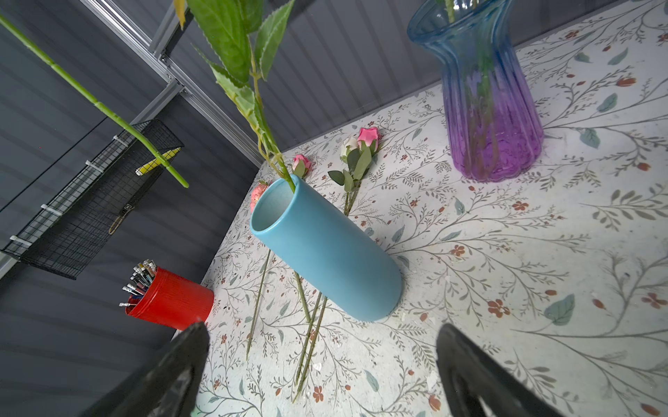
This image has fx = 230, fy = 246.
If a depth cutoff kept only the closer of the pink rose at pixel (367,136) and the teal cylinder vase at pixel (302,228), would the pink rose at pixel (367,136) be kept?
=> No
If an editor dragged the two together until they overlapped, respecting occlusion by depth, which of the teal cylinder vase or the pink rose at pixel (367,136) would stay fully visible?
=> The teal cylinder vase
